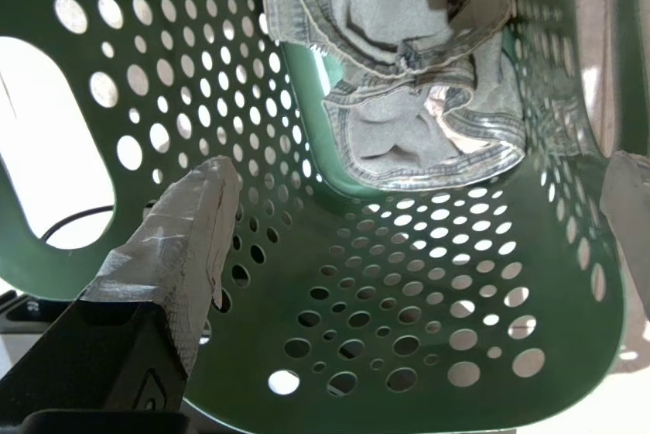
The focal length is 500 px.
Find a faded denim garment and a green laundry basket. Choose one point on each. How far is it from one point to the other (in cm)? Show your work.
Faded denim garment: pixel (400, 150), depth: about 52.1 cm
Green laundry basket: pixel (418, 318), depth: about 34.7 cm
Gap in the image plane: about 13.0 cm
Depth gap = 52.1 - 34.7 = 17.4 cm
Straight-line distance = sqrt(gap in the image plane^2 + depth gap^2) = sqrt(13.0^2 + 17.4^2) = 21.7 cm
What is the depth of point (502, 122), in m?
0.49
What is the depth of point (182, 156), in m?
0.31
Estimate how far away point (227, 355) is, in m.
0.33
